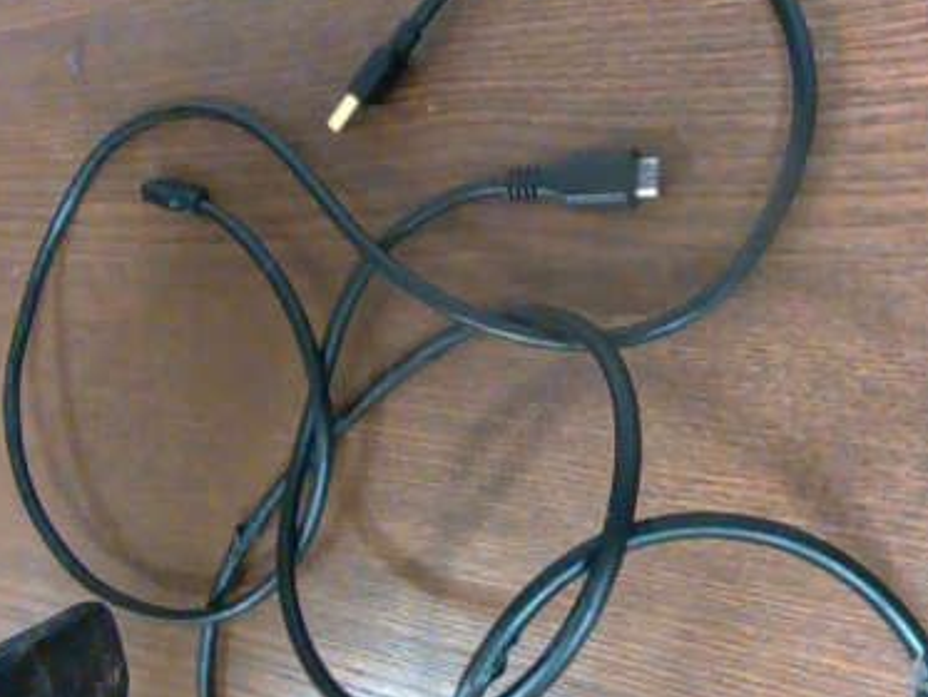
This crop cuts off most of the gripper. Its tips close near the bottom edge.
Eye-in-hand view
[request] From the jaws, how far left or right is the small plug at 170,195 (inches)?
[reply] Should be 5.1 in to the left.
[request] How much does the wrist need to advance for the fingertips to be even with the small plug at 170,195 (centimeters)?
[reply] Around 22.1 cm forward.
